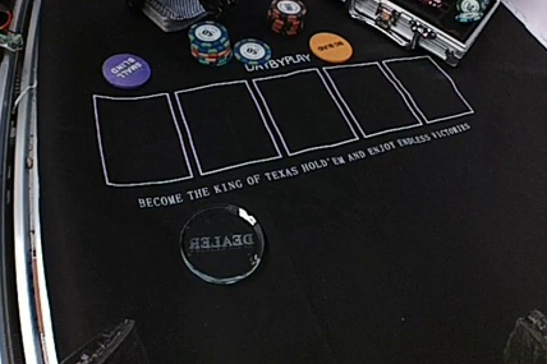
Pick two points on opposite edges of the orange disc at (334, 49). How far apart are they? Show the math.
Actual size ≈ 4.9 cm
Endpoints: (311, 38), (350, 57)
Apparent size = √((350 - 311)² + (57 - 38)²) = 43 px
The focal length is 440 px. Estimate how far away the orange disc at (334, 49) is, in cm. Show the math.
Depth = focal length · actual size / apparent size = 440 · 4.9 / 43 = 50.1 cm
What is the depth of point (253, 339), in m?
0.259
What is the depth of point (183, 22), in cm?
43.1
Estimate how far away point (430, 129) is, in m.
0.430
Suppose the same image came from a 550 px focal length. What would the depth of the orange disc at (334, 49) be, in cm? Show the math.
Depth = focal length · actual size / apparent size = 550 · 4.9 / 43 = 62.7 cm
